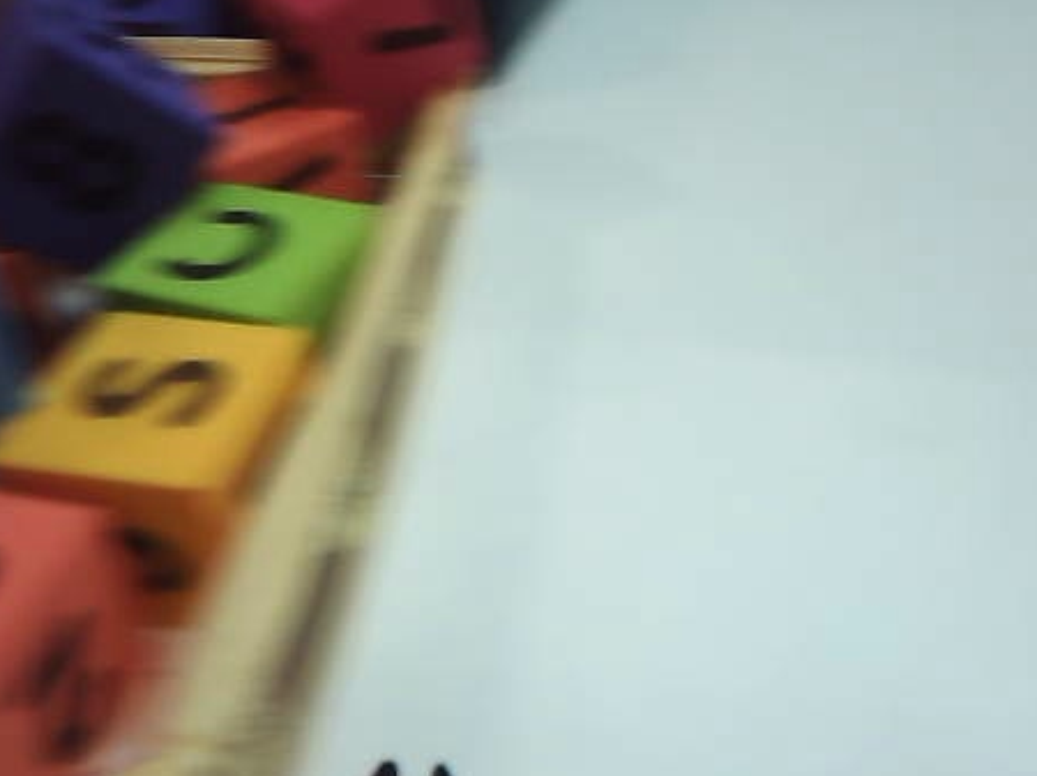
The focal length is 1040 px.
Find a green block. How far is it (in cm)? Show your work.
Pixel: (245, 252)
Opposite edges: (135, 239), (354, 267)
Span in pixels = √((354 − 135)² + (267 − 239)²) = 221 px
Actual span ≈ 5.8 cm
Distance from the camera = focal length × actual span ÷ span in pixels = 1040 × 5.8 ÷ 221 = 27.3 cm
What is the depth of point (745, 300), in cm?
32.8
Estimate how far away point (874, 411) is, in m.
0.289
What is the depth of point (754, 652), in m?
0.232
